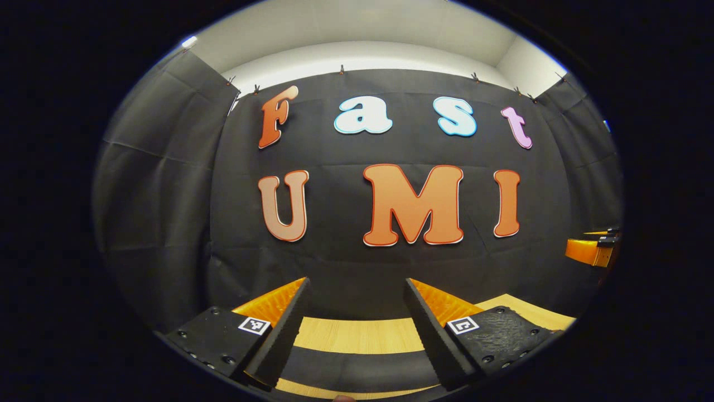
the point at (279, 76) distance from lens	889mm.
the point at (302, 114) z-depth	798mm.
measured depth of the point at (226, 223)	768mm.
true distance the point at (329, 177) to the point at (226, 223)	628mm.
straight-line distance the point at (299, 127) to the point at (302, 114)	96mm.
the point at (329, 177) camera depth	736mm.
